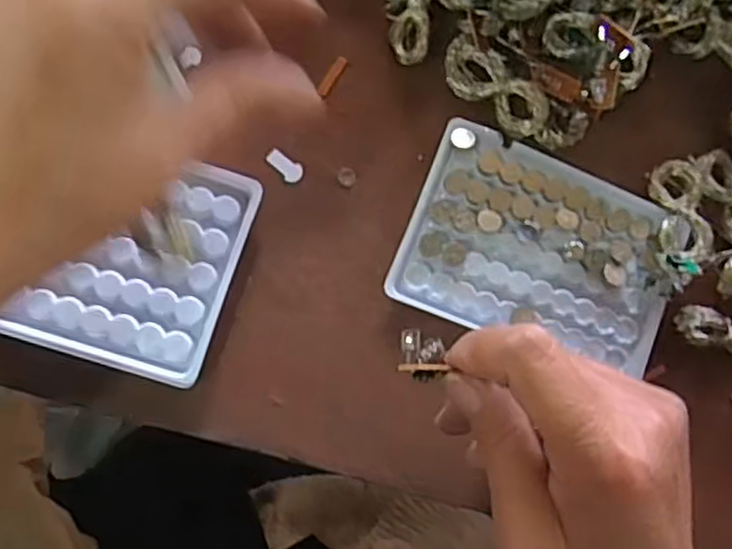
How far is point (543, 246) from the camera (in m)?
0.32
